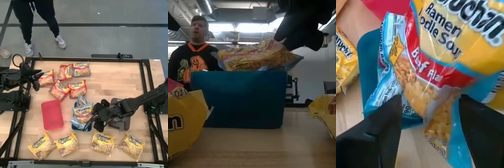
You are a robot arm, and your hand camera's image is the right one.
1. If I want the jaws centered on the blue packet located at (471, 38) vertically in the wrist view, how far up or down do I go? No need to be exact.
Up 0.04 m
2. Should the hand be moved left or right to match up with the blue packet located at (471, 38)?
Right
